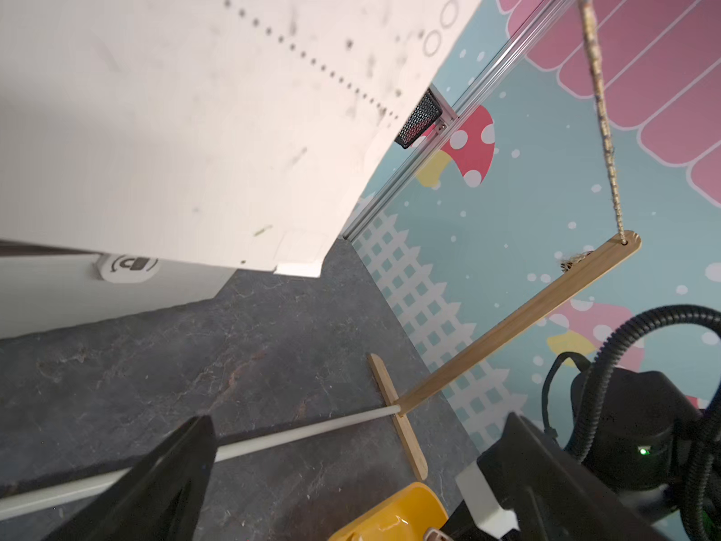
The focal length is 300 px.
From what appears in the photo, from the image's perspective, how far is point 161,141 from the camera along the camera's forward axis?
75 mm

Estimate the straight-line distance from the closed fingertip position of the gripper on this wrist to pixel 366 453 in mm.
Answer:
454

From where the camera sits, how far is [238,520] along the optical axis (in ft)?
1.055

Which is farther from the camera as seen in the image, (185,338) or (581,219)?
(581,219)

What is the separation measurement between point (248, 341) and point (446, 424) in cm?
49.0

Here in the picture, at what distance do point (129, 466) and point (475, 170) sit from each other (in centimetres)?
82.0

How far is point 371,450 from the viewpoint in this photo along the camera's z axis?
50.1 centimetres

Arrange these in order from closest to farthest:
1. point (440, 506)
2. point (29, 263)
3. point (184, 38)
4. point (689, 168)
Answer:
point (184, 38) < point (29, 263) < point (440, 506) < point (689, 168)

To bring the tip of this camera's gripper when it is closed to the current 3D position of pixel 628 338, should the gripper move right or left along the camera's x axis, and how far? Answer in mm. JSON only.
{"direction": "right", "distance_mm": 143}

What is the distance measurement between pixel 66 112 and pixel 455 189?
0.823 m

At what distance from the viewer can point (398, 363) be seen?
2.343 feet

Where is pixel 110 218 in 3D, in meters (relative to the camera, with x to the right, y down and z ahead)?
(-0.069, -0.013, 0.081)

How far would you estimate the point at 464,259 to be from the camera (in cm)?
78.9

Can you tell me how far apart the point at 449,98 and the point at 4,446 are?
89.7 cm

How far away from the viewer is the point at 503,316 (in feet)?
2.412

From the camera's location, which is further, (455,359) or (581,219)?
(581,219)

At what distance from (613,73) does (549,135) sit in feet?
0.477

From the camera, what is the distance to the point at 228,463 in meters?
0.347

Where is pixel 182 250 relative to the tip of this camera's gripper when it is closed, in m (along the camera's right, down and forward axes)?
(-0.057, -0.054, 0.001)

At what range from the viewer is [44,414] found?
269mm

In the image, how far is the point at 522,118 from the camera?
2.332ft

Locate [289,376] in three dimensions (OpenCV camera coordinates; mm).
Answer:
(-113, 156, 479)

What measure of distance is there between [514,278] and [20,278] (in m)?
0.793

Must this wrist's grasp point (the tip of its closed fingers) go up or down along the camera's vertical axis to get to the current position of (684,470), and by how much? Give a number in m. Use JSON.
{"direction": "down", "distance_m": 0.067}

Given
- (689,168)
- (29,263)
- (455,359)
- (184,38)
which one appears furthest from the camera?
(689,168)

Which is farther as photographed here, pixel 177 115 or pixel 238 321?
pixel 238 321

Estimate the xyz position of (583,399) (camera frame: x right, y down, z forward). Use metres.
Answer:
(0.127, 0.069, 0.177)
